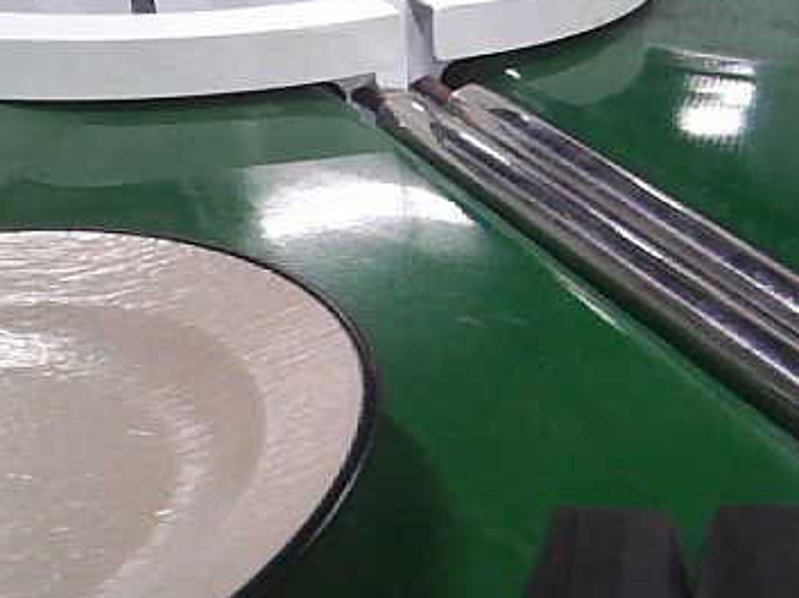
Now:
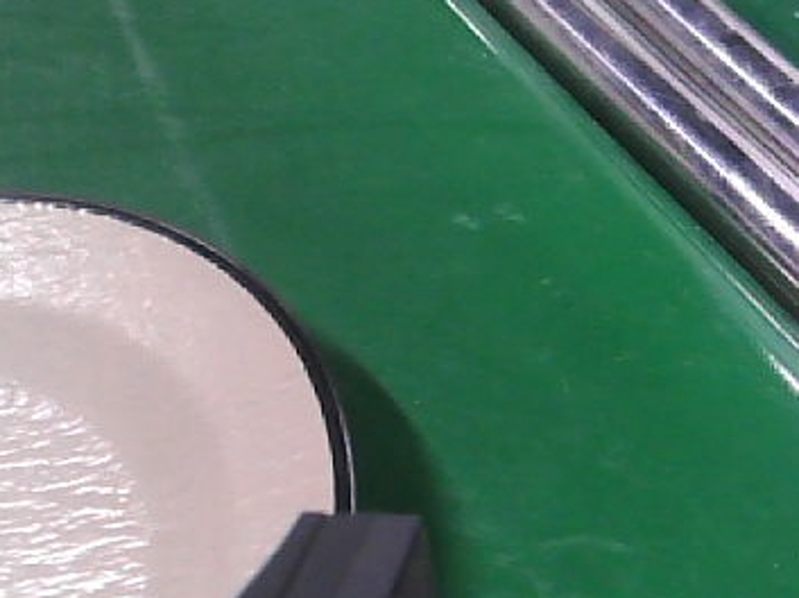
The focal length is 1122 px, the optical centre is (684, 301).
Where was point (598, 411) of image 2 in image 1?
[582, 440]
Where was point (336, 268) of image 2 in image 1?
hidden
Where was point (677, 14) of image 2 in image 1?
[653, 217]
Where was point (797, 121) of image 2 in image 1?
[754, 280]
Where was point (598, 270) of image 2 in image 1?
[584, 354]
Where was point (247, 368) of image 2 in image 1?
[289, 337]
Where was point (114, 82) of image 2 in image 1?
[175, 233]
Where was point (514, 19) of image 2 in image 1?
[517, 216]
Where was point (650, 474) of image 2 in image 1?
[628, 482]
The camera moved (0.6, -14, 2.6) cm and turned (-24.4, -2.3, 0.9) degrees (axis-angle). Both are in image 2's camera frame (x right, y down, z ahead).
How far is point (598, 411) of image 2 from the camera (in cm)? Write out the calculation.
Same point in image 1: (582, 440)
Lens distortion: small
With the camera's turn undone = (582, 440) rotated by (24.4, 2.3, -0.9) degrees = (623, -48)
Disparity in y = -48 - 411 = -459 px
Pixels from centre = -48 - 301 = -349 px
Depth = (focal length * move down - pixels from centre * move ahead) / disparity = (1122 * (-14) - (-349) * 2.6) / (-459) = (-15708 - (-907.4)) / (-459) = -14800.6 / (-459) = 32.2 cm
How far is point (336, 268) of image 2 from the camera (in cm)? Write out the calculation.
Same point in image 1: hidden, so can't triangulate
Estimated depth ≈ 35.0 cm
